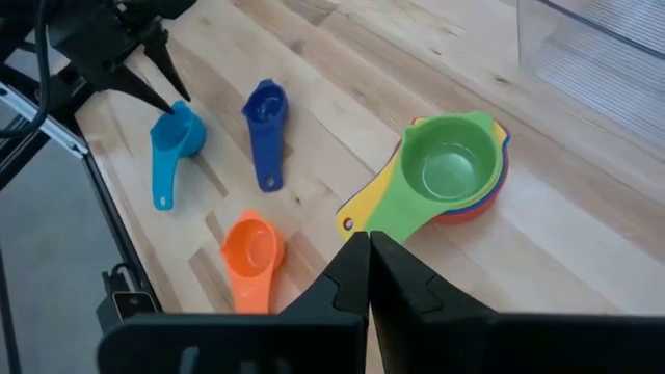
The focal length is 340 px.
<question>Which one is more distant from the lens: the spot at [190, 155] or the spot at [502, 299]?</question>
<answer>The spot at [190, 155].</answer>
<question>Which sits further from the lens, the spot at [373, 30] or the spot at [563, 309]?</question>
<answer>The spot at [373, 30].</answer>
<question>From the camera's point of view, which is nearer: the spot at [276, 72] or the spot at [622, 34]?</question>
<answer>The spot at [622, 34].</answer>
